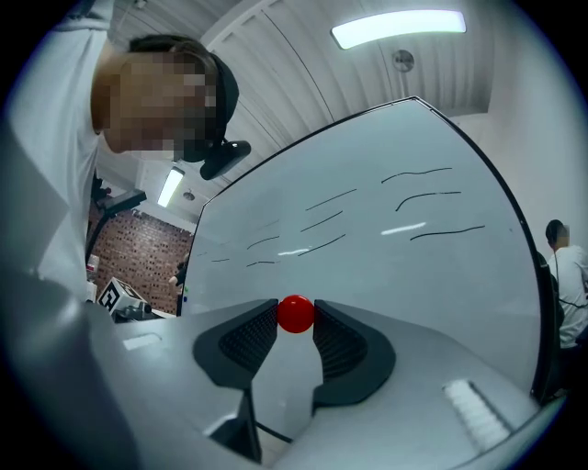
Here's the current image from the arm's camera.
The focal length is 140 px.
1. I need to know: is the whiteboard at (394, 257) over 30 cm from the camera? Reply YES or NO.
NO.
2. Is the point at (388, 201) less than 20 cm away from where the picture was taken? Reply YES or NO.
NO.
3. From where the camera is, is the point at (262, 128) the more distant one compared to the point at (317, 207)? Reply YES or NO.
YES.
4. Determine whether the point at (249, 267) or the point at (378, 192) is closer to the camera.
The point at (378, 192).
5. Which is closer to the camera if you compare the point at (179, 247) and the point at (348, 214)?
The point at (348, 214).
